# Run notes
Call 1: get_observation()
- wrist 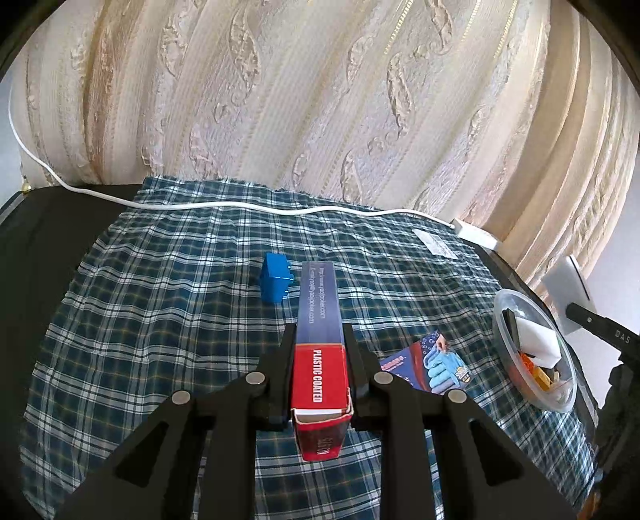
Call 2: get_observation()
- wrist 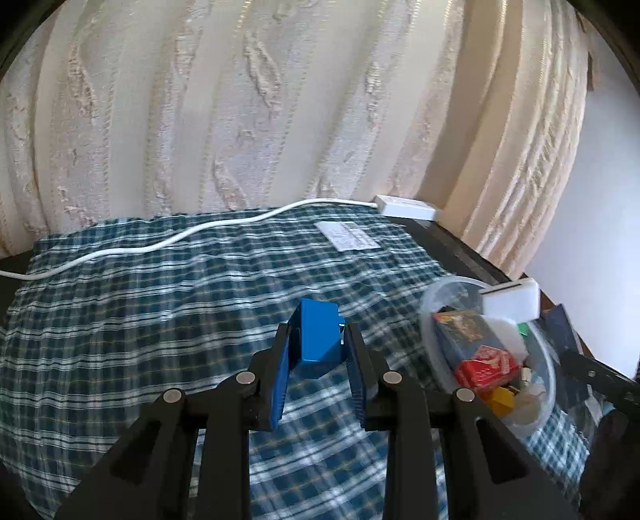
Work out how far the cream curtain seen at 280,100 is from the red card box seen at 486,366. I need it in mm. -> 373 millimeters
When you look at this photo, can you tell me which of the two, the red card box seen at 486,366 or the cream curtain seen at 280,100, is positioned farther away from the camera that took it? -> the cream curtain
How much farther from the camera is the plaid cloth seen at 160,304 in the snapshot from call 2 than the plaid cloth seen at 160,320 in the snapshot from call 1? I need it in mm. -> 39 millimeters
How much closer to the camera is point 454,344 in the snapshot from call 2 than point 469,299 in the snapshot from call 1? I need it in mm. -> 118 millimeters
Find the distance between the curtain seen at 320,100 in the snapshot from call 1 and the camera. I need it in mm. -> 281 millimeters
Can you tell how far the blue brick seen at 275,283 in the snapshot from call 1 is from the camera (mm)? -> 203 millimeters
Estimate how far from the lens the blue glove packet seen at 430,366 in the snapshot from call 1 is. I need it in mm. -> 169 millimeters
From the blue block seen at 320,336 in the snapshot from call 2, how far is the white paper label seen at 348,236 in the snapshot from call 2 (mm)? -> 287 millimeters
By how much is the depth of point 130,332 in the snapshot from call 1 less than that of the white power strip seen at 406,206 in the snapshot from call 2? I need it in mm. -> 341 millimeters
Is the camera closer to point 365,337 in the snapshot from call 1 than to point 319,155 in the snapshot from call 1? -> yes
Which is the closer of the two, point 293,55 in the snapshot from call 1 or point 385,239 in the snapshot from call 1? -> point 293,55 in the snapshot from call 1
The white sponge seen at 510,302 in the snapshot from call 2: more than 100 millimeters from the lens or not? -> yes
